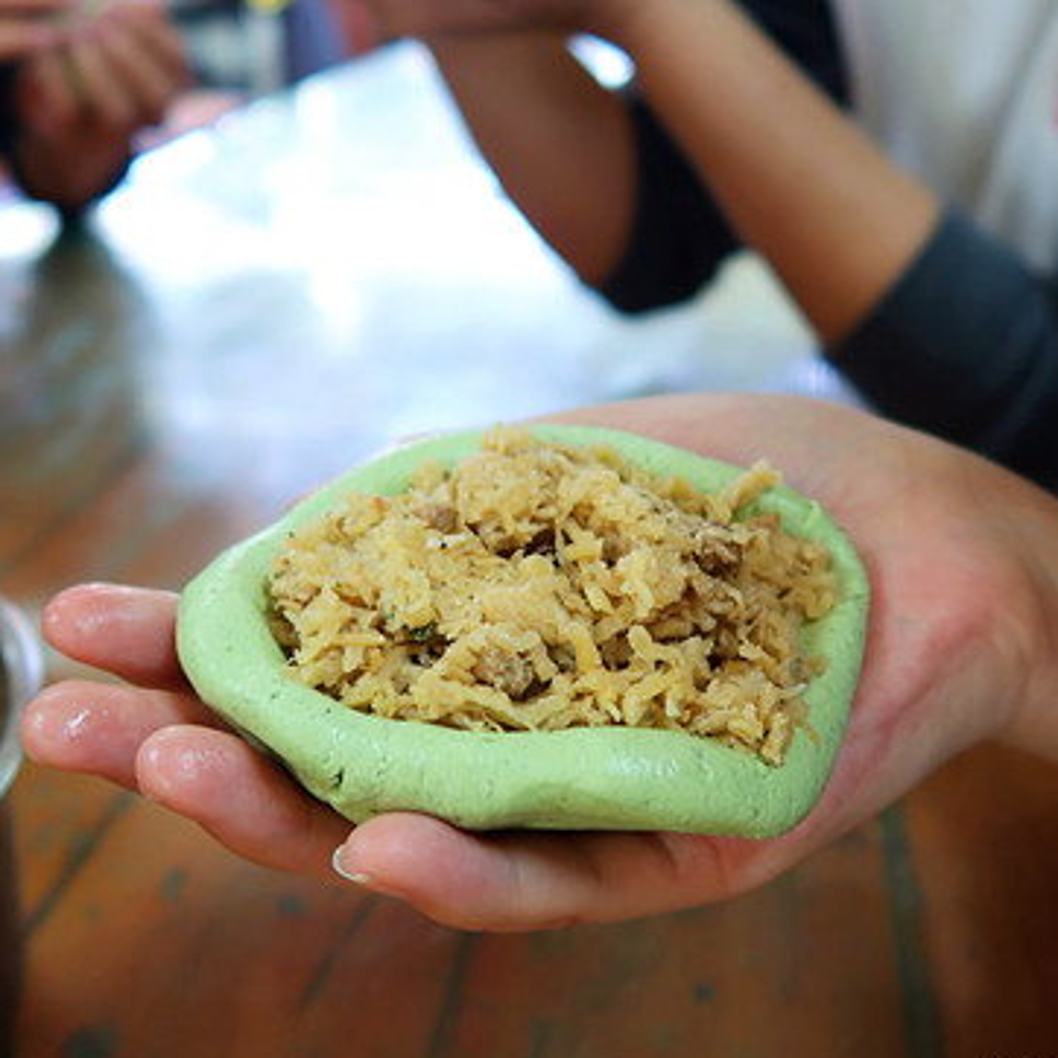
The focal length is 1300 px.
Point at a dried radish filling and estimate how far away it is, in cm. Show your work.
Pixel: (556, 597)
Edges: (270, 580), (825, 609)
Apparent span = sqrt((825 - 270)^2 + (609 - 580)^2) = 556 px
Real span ≈ 9.8 cm
Distance = focal length * real span / apparent span = 1300 * 9.8 / 556 = 22.9 cm
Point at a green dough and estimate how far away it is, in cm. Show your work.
Pixel: (518, 755)
Edges: (185, 667), (846, 720)
Apparent span = sqrt((846 - 185)^2 + (720 - 667)^2) = 663 px
Real span ≈ 10.5 cm
Distance = focal length * real span / apparent span = 1300 * 10.5 / 663 = 20.6 cm
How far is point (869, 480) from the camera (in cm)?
28.4
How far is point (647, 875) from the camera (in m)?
0.221
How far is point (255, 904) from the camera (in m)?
0.283
